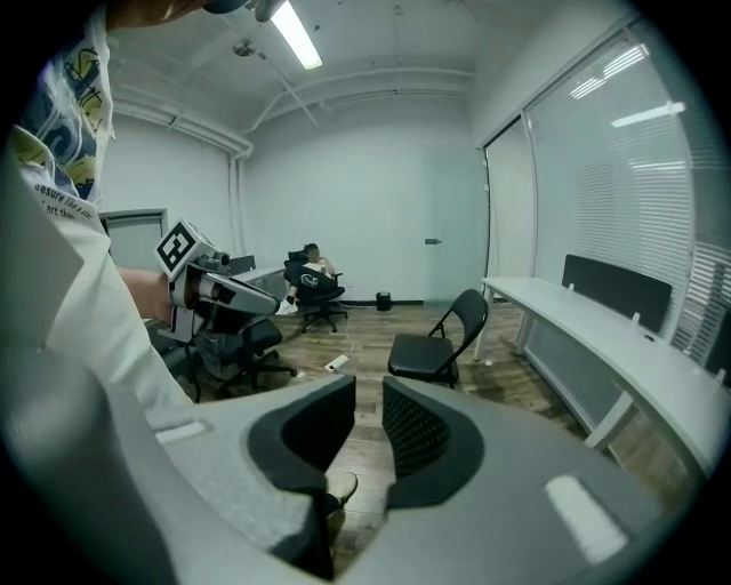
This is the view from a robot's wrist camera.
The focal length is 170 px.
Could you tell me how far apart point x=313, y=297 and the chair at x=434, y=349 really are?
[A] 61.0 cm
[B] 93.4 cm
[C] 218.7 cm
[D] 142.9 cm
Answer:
D
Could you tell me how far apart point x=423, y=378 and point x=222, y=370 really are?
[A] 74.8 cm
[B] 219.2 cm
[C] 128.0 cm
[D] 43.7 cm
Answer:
C
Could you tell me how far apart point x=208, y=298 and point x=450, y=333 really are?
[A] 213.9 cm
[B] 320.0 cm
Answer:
A
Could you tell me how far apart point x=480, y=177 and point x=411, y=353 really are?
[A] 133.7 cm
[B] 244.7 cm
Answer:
B
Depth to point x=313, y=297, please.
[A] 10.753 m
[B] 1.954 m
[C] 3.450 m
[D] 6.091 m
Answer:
B
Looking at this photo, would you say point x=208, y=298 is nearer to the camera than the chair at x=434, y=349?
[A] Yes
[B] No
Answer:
A
